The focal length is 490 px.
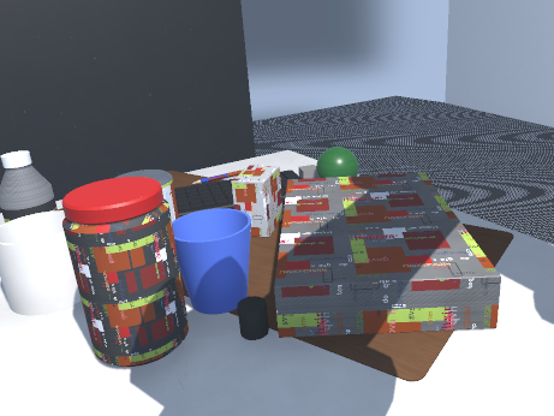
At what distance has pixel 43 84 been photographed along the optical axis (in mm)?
994

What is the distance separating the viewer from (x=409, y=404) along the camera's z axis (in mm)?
368

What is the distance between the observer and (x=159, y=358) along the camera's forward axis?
17.43 inches

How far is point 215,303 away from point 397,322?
17.9 centimetres

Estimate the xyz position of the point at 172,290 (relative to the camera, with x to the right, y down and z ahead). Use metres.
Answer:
(-0.091, 0.072, 0.436)

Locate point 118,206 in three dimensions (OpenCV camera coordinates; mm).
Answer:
(-123, -2, 386)

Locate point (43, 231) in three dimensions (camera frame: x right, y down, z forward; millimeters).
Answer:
(-274, 27, 591)

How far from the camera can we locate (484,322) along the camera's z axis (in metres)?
0.437

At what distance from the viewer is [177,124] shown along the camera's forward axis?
1.151m

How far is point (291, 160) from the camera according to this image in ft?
3.323

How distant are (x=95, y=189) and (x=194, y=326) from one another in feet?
0.537

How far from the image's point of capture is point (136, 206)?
393 millimetres

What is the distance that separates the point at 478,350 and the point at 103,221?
0.329m

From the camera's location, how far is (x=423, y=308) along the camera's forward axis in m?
0.435

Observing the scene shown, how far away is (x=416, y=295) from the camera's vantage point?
1.414 feet

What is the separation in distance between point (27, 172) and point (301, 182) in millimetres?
347

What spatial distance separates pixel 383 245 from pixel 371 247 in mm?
12

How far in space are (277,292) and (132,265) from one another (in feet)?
0.411
